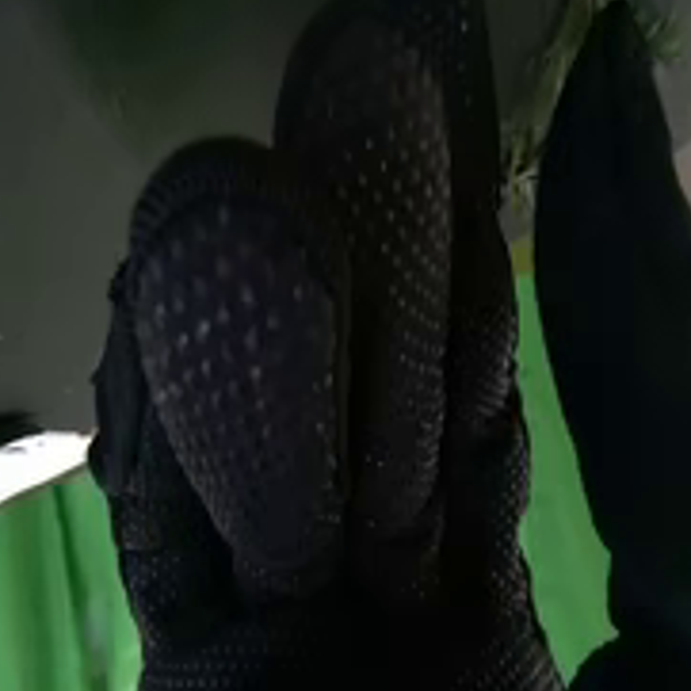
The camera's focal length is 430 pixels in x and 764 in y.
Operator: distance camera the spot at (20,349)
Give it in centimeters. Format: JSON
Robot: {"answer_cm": 17.0}
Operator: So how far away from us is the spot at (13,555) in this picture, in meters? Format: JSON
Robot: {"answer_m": 1.204}
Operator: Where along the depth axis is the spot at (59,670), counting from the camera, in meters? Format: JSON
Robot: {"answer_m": 1.206}
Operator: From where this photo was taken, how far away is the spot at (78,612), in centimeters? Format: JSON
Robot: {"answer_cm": 121.7}
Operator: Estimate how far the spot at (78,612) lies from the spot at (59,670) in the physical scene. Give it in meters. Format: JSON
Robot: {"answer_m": 0.105}
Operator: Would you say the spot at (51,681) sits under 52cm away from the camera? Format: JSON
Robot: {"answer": false}
